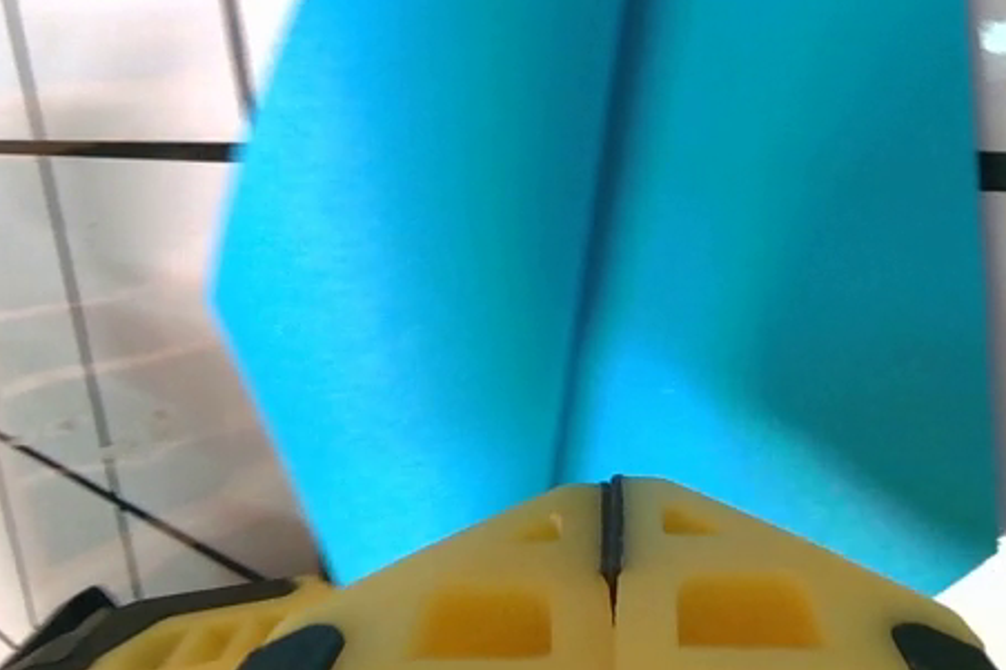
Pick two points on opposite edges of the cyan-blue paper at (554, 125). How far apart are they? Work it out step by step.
Physical size ≈ 7.7 cm
Edge pixels: (257, 125), (971, 125)
Size in the image = 971 - 257 = 714 px
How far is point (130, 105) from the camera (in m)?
0.191
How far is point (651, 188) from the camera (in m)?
0.109
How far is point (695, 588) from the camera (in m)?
0.070
